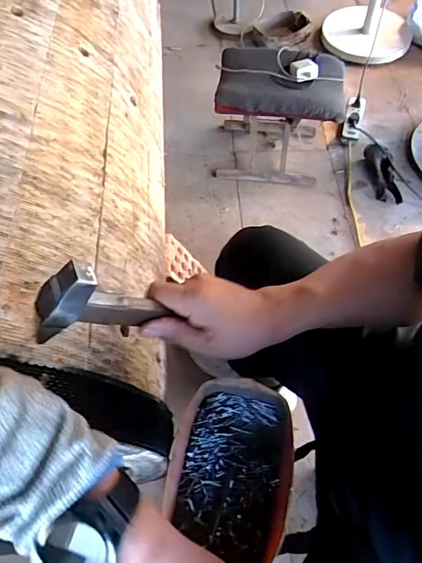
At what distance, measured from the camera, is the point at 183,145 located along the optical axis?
1.359 meters

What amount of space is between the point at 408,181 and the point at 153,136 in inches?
34.07

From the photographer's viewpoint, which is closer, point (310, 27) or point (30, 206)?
point (30, 206)

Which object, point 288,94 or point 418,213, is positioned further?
point 418,213

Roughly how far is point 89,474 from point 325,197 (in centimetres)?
110.5

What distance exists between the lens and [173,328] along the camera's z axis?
38.6 cm

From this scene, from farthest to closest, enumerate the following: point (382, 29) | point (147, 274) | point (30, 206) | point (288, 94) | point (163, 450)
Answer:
point (382, 29) > point (288, 94) > point (147, 274) > point (163, 450) > point (30, 206)

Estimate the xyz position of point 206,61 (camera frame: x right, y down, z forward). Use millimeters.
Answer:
(-16, -810, 1579)

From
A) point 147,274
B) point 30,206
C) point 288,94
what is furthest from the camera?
point 288,94

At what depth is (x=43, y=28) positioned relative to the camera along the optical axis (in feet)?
1.788

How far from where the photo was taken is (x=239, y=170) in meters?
1.271

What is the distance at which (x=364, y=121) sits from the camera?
4.487 ft

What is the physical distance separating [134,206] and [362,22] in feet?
4.904

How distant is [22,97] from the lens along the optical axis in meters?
0.473

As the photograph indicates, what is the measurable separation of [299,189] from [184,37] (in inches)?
33.18

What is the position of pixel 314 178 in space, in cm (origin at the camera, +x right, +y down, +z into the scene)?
(30.4, -30.4, 126.4)

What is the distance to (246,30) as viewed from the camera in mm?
1637

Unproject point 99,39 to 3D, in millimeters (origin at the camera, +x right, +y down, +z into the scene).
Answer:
(-162, -349, 620)

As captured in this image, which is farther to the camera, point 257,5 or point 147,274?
point 257,5

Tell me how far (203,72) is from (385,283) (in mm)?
1375

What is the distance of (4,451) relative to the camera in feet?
0.747

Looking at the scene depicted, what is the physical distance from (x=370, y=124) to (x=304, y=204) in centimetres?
40.9

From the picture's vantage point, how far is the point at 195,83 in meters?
1.543
